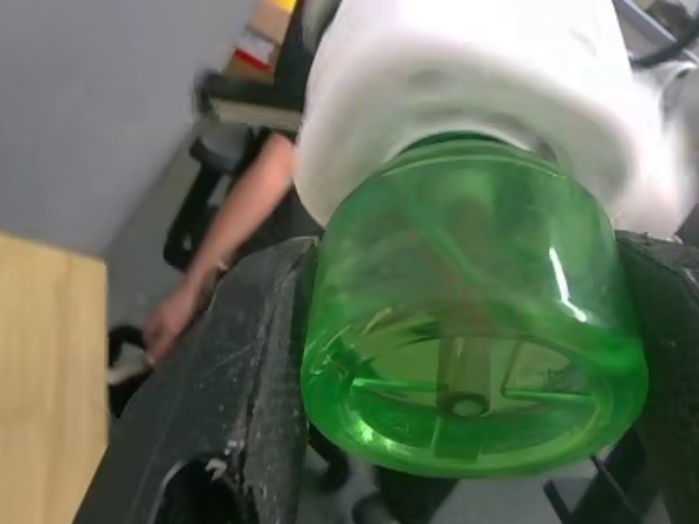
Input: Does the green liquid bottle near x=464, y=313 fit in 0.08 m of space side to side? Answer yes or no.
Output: Yes
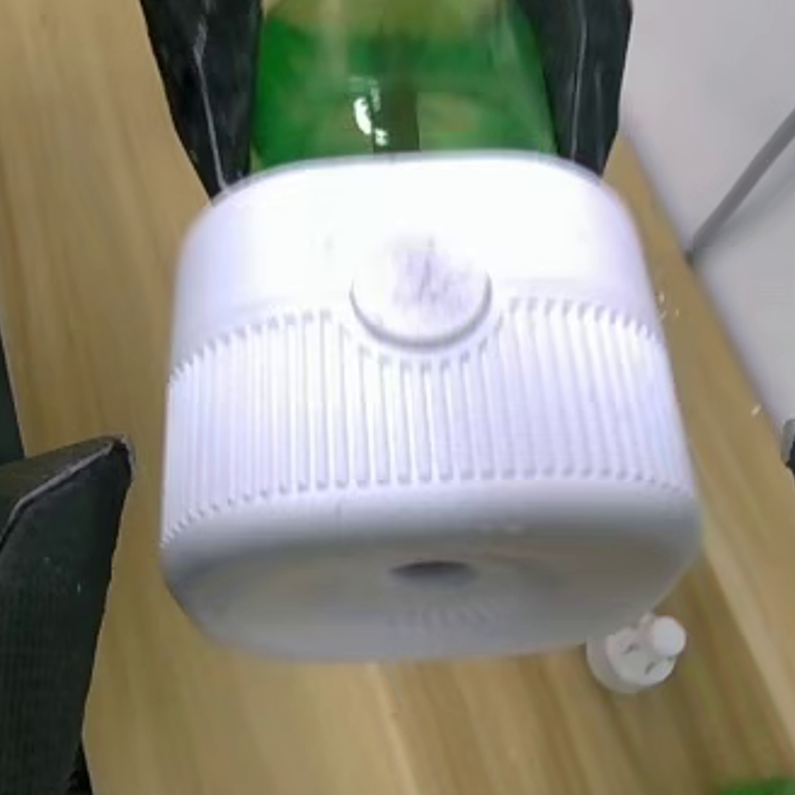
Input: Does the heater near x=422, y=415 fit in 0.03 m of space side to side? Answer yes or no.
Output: No
